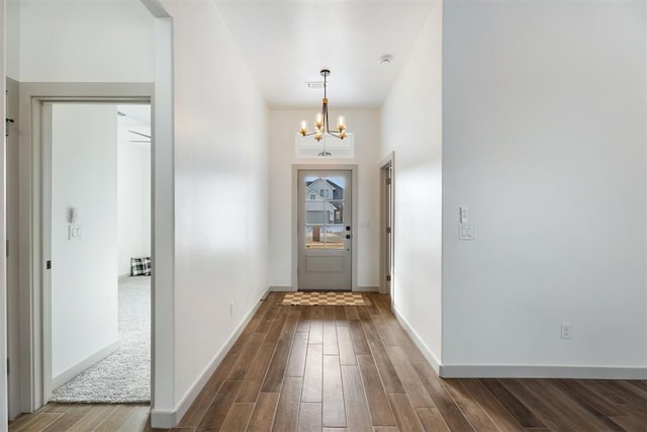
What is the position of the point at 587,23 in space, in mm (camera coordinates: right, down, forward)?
(2018, -1466, 2537)

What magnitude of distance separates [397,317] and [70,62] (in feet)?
12.6

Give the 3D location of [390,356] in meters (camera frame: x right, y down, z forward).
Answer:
(0.59, 1.24, 2.94)

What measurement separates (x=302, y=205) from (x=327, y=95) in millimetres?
1763

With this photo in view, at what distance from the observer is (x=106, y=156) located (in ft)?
9.50

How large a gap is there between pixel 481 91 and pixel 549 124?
0.58 meters

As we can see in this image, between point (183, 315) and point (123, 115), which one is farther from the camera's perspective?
point (123, 115)

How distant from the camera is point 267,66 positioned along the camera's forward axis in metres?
3.80

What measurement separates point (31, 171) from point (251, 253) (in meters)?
2.30

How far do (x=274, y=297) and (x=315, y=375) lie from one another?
252 centimetres

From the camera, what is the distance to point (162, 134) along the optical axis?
6.39 feet

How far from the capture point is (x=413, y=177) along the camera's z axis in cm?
334

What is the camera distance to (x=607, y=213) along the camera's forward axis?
2.54 m

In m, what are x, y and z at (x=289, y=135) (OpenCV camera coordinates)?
(-0.55, -1.31, 5.39)

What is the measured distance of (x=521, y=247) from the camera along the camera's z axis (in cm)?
255

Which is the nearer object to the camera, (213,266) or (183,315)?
(183,315)

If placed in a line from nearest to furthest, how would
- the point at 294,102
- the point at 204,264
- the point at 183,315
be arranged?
1. the point at 183,315
2. the point at 204,264
3. the point at 294,102

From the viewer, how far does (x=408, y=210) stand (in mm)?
3559

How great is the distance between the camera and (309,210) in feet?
18.0

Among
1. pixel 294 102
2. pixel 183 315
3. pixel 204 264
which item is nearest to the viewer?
pixel 183 315

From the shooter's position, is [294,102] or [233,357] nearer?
[233,357]

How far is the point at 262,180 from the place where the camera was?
189 inches

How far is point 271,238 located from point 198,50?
3434 millimetres
